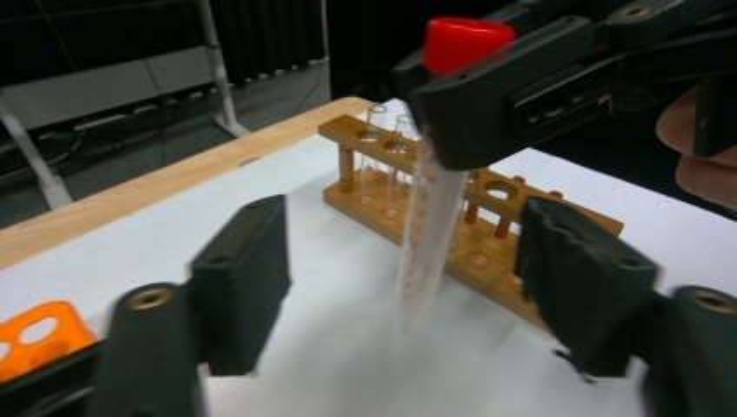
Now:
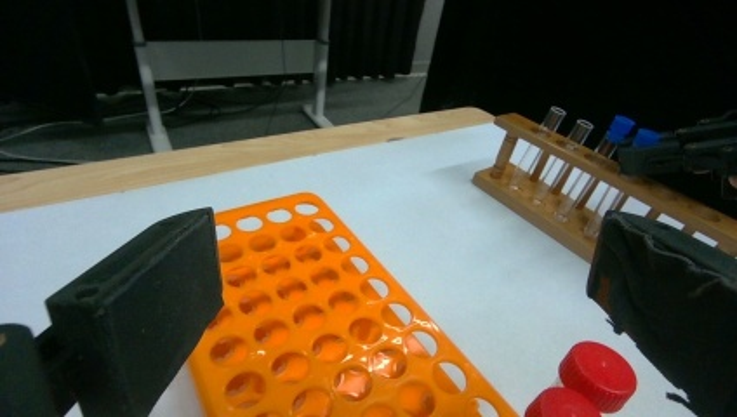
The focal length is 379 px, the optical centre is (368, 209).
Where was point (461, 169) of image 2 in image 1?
[313, 187]
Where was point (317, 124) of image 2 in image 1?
[232, 134]
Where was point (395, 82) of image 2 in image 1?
[310, 70]
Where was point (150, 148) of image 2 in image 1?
[46, 205]
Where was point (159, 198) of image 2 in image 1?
out of view
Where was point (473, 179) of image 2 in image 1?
[324, 198]
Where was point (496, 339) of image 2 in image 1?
out of view
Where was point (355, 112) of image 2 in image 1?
[272, 111]
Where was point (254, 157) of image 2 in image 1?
[63, 231]
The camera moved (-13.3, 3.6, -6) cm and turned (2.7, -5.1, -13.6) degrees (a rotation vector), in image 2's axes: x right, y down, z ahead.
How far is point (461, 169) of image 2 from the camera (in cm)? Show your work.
Match in image 1: (313, 187)
Lens distortion: small
Without the rotation = (313, 187) rotated by (-2.7, 5.1, 13.6) degrees = (351, 197)
Shift in x = 351 - 461 = -110 px
Pixels from centre = 351 - 368 = -17 px
Depth = (focal length * move right - pixels from centre * move ahead) / shift = (379 * (-13.3) - (-17) * (-6)) / (-110) = (-5040.7 - 102) / (-110) = -5142.7 / (-110) = 46.8 cm
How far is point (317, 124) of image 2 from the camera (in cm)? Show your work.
Match in image 1: (232, 134)
Lens distortion: small
Without the rotation = (232, 134) rotated by (-2.7, 5.1, 13.6) degrees = (288, 129)
Shift in x = 288 - 317 = -29 px
Pixels from centre = 288 - 368 = -80 px
Depth = (focal length * move right - pixels from centre * move ahead) / shift = (379 * (-13.3) - (-80) * (-6)) / (-29) = (-5040.7 - 480) / (-29) = -5520.7 / (-29) = 190.4 cm
